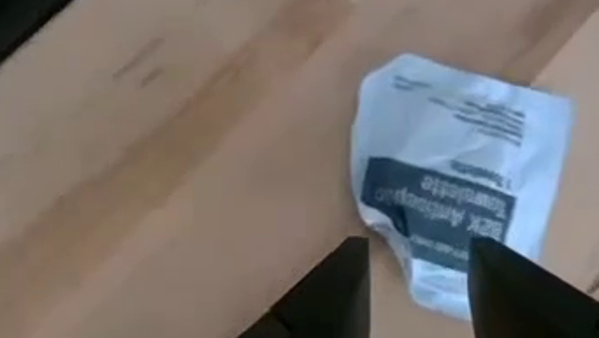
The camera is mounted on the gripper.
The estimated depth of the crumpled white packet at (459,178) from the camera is 12.4 cm.
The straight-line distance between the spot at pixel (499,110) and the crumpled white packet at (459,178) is 1.9 cm.
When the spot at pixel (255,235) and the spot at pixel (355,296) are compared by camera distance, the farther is the spot at pixel (255,235).
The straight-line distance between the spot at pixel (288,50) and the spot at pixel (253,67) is 0.9 cm.
